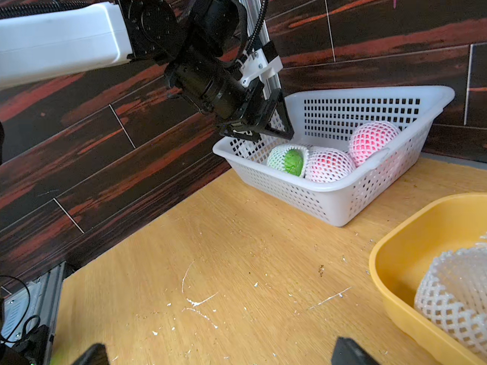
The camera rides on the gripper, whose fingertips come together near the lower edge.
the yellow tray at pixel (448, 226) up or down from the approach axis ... Down.
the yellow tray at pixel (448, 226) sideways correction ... 0.26 m right.
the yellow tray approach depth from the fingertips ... 0.19 m.
